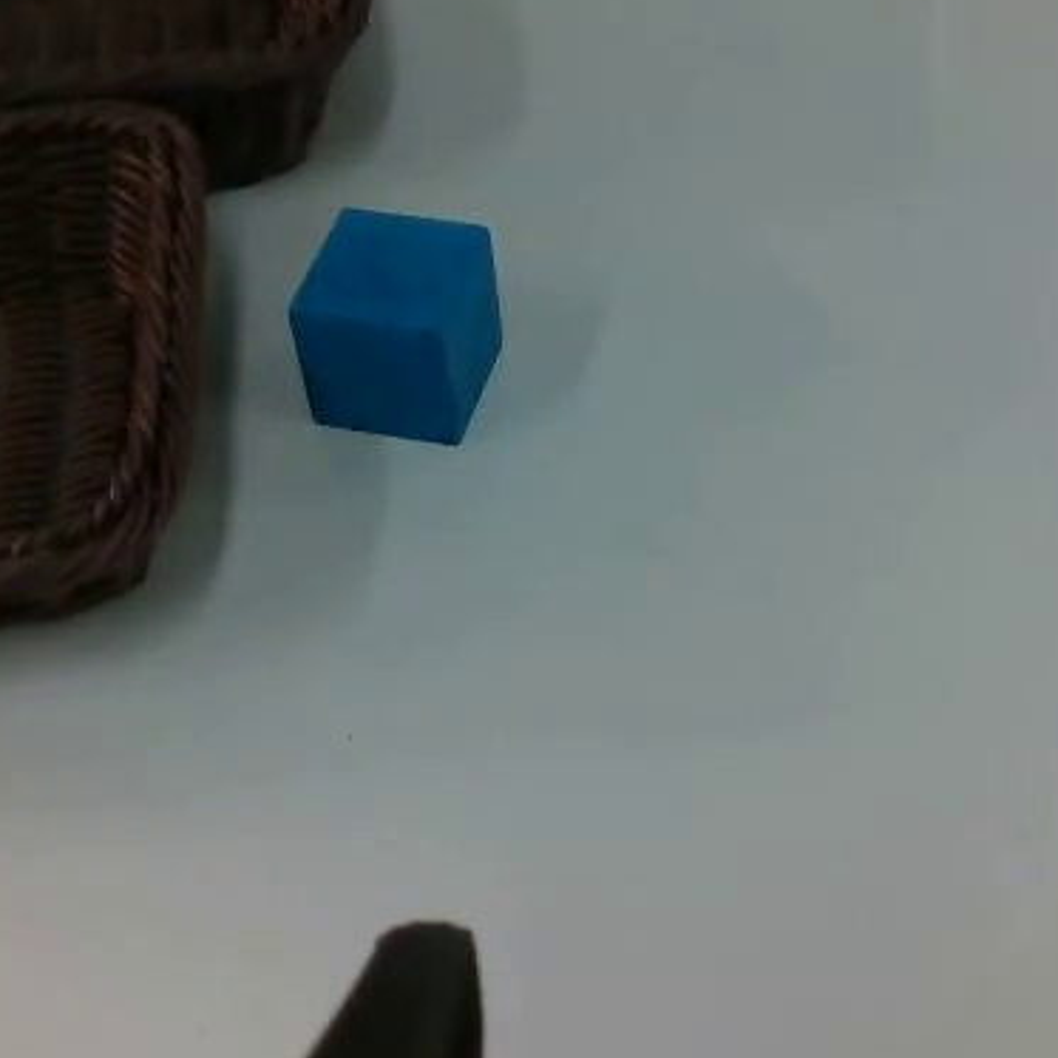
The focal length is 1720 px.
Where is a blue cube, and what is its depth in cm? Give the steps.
Position in the image: (395, 310)
Opposite edges: (380, 431), (410, 221)
Size in the image = sqrt((410 - 380)^2 + (431 - 221)^2) = 212 px
Real size ≈ 6.5 cm
Depth = focal length * real size / size in the image = 1720 * 6.5 / 212 = 52.7 cm
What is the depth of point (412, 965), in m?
0.108
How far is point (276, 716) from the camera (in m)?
0.476
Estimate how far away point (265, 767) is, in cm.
46.6
